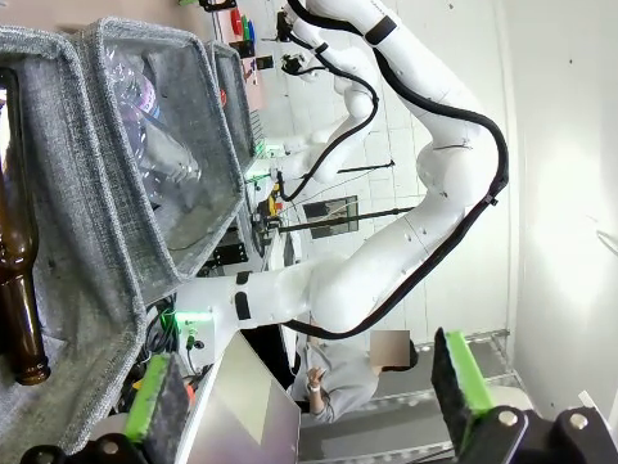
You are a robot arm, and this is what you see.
Question: Is distance camera to point (413, 409) smaller than 300 inches? Answer yes or no.
Answer: yes

Question: From the camera's viewpoint, is point (483, 413) closer in than point (45, 411)? Answer yes or no.
Answer: yes

Question: How far back from the lens is point (180, 251) (inches)? Round it. Don't use digits.
Answer: seventeen inches

Question: What distance is point (36, 424) from the camera at (inches)? Round it. Don't use digits.
Answer: ten inches

